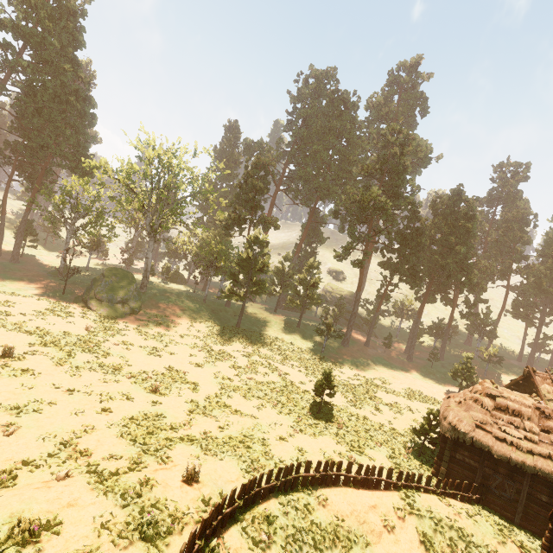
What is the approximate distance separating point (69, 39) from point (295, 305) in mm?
49301

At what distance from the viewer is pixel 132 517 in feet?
27.9

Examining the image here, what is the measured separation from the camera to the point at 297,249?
60.8m

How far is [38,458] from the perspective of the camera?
10680 millimetres

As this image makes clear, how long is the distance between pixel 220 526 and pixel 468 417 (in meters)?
15.7

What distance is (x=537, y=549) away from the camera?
13.7 metres

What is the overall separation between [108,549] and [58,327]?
21.6 m

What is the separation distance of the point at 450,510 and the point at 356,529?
19.1 feet

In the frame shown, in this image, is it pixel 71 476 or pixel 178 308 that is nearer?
pixel 71 476

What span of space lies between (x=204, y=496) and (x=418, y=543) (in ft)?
34.3

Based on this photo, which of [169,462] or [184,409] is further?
[184,409]

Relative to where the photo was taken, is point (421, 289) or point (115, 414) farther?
point (421, 289)

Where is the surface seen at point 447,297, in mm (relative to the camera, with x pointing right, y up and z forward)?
(32171, -3991, 52125)

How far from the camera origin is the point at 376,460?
17.1 m

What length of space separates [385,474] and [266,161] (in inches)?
1546

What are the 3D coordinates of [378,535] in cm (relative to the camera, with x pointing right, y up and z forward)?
(469, -1195, 1277)

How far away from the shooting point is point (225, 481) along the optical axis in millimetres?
12000

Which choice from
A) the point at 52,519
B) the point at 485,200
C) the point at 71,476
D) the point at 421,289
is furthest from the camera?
the point at 485,200

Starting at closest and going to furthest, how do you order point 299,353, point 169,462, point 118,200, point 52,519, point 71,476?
1. point 52,519
2. point 71,476
3. point 169,462
4. point 299,353
5. point 118,200

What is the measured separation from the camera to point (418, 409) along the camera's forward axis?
27.2 m

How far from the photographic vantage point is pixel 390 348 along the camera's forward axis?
2096 inches

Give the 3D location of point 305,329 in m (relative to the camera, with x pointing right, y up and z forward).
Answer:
(4.70, -8.64, 44.94)

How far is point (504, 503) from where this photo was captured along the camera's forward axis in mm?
15719
